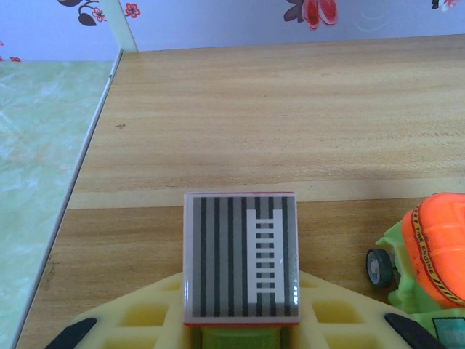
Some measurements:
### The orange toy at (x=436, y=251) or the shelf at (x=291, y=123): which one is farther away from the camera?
the shelf

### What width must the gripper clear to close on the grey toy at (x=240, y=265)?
around 1.0 inches

